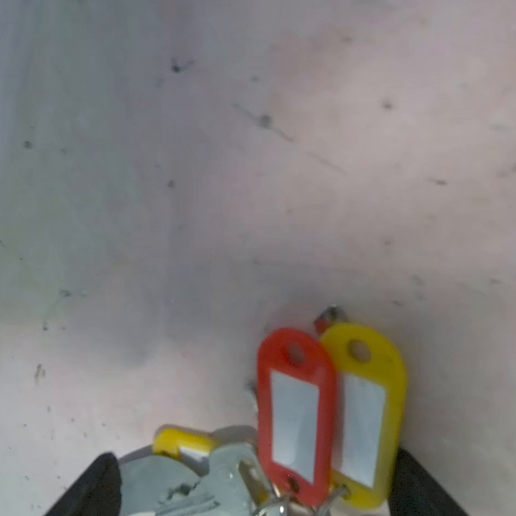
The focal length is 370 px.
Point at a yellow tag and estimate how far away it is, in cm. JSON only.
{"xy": [366, 358], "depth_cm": 8.6}
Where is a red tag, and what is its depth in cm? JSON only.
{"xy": [293, 365], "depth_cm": 9.0}
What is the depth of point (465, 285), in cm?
7.6
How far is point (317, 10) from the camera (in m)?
0.073
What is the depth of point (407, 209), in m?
0.077
